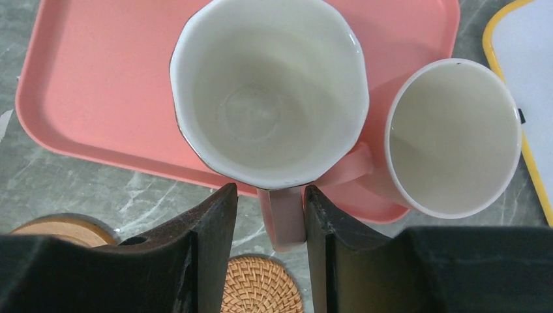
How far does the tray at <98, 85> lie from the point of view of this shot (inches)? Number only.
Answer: 7.9
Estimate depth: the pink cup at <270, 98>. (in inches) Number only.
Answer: 8.3
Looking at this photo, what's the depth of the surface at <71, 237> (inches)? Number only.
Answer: 7.8
